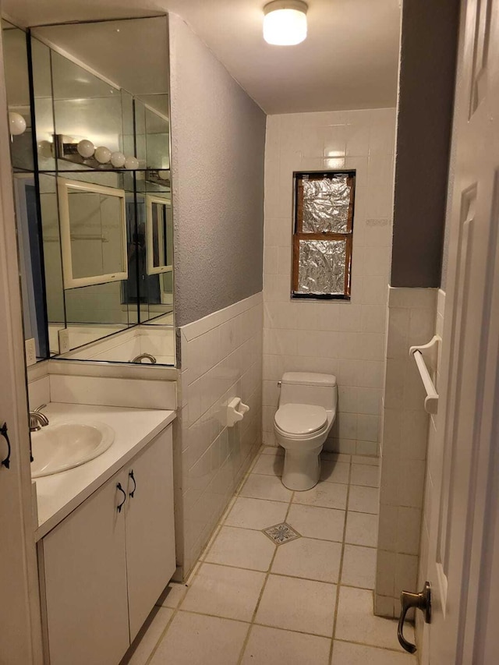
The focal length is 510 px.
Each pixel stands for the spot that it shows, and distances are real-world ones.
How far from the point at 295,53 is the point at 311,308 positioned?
168 centimetres

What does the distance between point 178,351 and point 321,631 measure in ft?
4.19

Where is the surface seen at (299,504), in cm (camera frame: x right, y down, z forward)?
(29, 102, 300)

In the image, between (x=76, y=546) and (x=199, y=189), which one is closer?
(x=76, y=546)

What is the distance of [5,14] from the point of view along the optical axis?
1953mm

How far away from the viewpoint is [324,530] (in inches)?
108

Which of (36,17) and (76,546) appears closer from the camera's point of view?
(76,546)

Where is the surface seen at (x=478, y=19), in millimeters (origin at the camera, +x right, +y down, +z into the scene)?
(297, -405, 657)

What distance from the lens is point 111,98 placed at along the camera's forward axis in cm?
237

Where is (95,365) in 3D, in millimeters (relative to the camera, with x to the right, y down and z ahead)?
(-691, 147, 2277)

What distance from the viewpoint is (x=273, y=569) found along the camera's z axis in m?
2.42

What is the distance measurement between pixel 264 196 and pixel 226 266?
0.99m

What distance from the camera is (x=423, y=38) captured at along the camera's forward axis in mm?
1734

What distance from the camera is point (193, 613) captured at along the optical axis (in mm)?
2129

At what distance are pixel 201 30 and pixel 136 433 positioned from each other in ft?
5.46

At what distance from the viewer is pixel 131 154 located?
245 centimetres

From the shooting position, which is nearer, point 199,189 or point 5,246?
point 5,246

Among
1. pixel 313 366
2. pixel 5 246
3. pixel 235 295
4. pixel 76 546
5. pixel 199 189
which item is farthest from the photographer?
pixel 313 366

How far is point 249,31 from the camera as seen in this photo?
211 cm

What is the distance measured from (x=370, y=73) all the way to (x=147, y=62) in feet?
3.83

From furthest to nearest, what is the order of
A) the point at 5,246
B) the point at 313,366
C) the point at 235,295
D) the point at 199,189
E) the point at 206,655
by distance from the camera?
the point at 313,366, the point at 235,295, the point at 199,189, the point at 206,655, the point at 5,246

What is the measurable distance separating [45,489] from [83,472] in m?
0.14

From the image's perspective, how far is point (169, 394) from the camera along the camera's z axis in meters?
2.19
